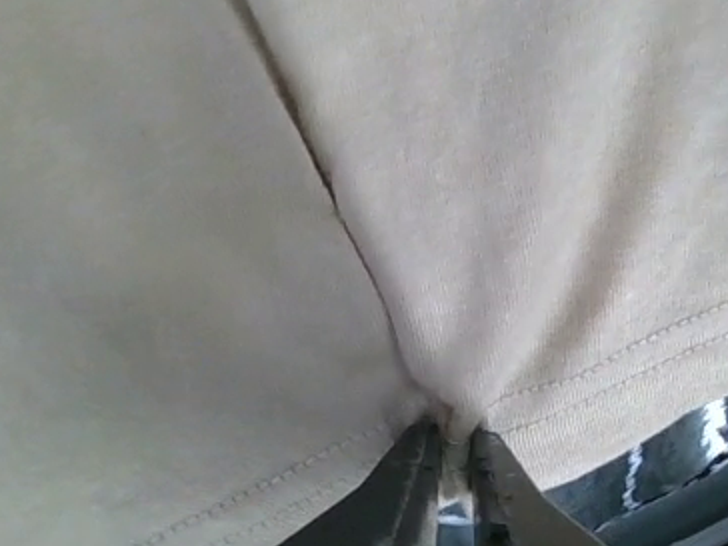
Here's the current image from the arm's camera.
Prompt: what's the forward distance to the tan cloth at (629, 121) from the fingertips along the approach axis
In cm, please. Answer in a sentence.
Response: The along-axis distance from the fingertips to the tan cloth at (629, 121) works out to 3.4 cm.

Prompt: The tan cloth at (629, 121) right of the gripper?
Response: yes

